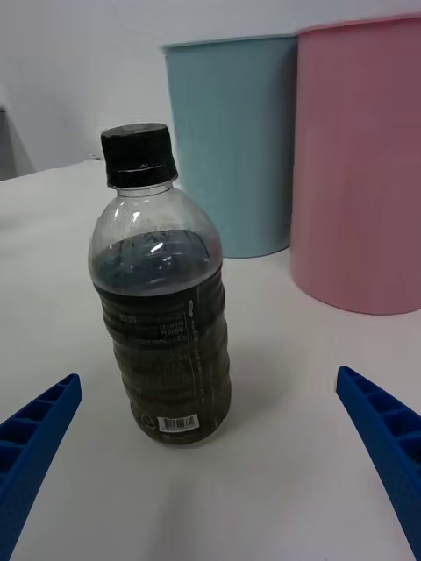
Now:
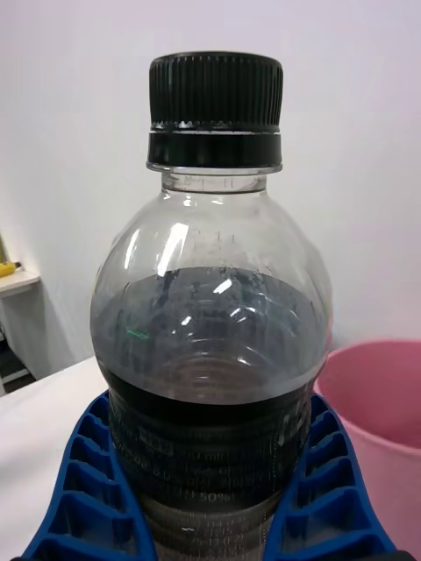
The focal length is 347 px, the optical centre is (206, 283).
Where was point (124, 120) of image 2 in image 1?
out of view
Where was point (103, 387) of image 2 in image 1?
[74, 183]
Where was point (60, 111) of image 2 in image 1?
out of view
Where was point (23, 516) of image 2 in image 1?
out of view
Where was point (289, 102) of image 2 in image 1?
out of view
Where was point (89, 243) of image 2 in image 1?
[54, 25]
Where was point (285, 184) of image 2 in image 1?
out of view
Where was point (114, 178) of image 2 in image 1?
out of view
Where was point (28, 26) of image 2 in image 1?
out of view
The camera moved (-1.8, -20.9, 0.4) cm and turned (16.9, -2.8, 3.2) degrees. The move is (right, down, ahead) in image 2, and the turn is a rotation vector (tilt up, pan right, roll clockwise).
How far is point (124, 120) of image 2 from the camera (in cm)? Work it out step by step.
Match in image 1: out of view, so can't triangulate
Estimated depth ≈ 64.6 cm
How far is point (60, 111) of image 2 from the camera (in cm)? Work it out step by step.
Match in image 1: out of view, so can't triangulate
Estimated depth ≈ 82.7 cm
